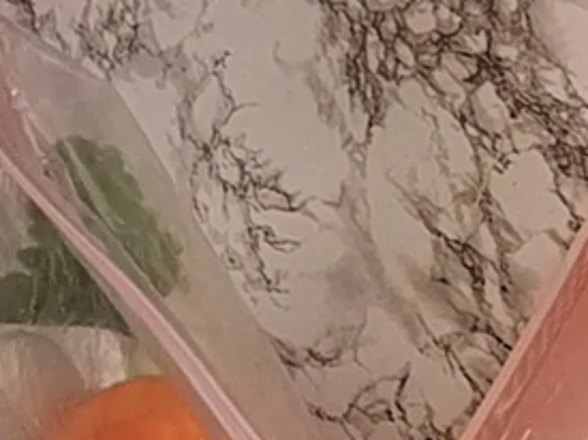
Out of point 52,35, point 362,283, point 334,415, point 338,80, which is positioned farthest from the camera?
point 52,35

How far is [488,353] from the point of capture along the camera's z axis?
15.81 inches

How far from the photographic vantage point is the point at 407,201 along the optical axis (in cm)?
45.4

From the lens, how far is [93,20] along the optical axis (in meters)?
0.593

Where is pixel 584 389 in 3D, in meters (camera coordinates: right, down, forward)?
(0.156, 0.096, 0.376)

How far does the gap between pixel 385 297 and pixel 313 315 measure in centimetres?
4.4

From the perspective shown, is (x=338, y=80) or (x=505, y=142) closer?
(x=505, y=142)

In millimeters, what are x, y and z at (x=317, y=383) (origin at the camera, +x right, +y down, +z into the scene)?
(13, 94, 418)

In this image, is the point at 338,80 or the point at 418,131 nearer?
the point at 418,131

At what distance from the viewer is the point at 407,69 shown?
0.496m

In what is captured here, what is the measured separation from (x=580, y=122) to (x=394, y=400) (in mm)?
211

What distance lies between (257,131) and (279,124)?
0.015 m

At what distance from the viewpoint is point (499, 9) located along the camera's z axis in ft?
1.643

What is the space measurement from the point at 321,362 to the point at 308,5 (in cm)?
27.3

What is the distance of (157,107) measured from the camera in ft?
1.747

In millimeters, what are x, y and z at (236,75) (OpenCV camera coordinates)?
(-42, -104, 528)

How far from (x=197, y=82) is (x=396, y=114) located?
0.497ft

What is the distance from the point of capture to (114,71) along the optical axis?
561 millimetres

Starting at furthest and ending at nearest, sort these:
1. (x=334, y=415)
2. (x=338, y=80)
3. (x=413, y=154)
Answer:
(x=338, y=80)
(x=413, y=154)
(x=334, y=415)

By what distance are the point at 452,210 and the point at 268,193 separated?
0.119 meters

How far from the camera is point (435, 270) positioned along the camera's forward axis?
0.431 meters

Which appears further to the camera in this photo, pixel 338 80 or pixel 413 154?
pixel 338 80

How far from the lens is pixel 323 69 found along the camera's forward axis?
0.512 m
